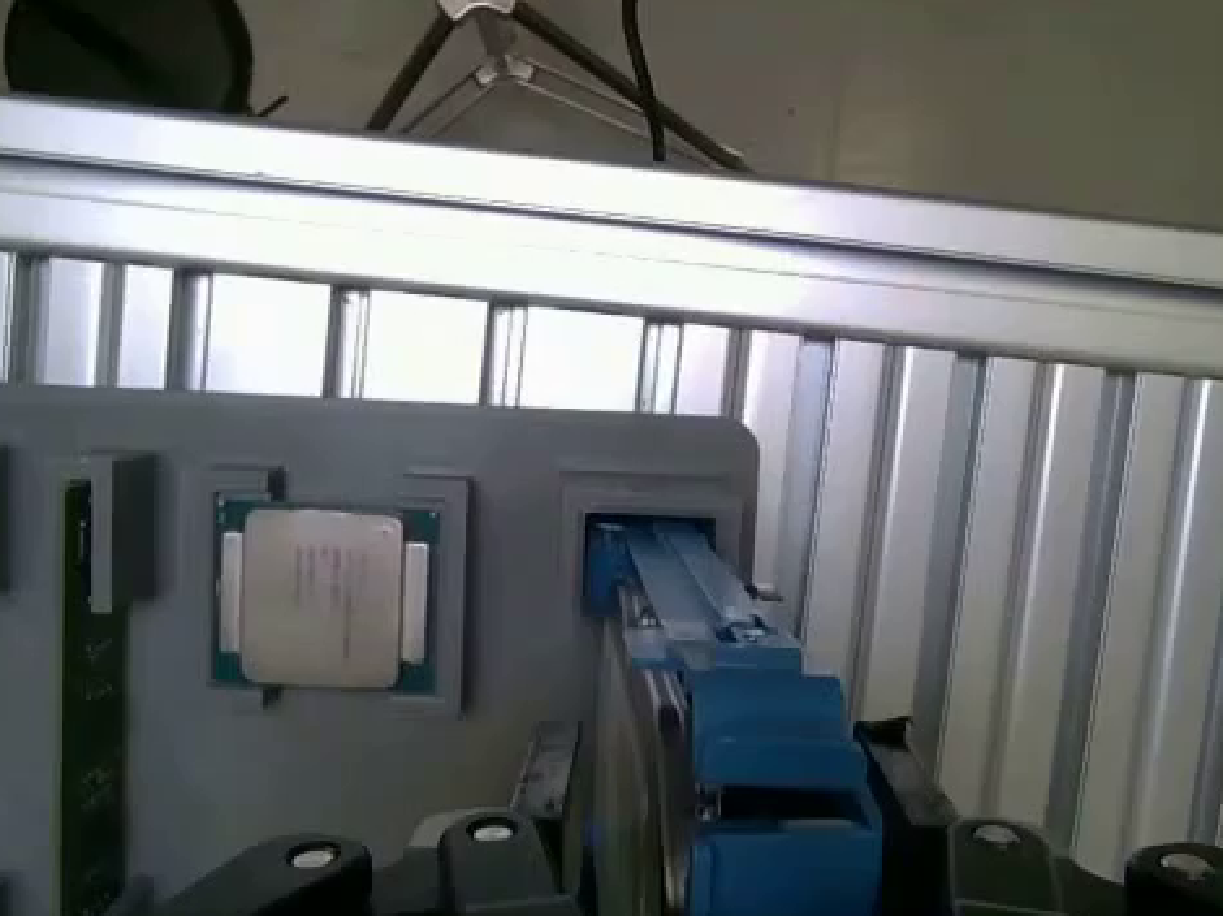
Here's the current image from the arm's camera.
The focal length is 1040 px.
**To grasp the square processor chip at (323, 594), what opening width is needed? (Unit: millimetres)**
For the square processor chip at (323, 594), the width is 49 mm.

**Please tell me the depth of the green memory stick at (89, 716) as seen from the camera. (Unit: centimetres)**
In this image, the depth of the green memory stick at (89, 716) is roughly 24.1 cm.

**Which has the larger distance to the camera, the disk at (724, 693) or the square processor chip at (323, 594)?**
Out of the disk at (724, 693) and the square processor chip at (323, 594), the one further from the camera is the square processor chip.

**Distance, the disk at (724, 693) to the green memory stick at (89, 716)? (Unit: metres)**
Between the disk at (724, 693) and the green memory stick at (89, 716), the distance is 0.181 m.

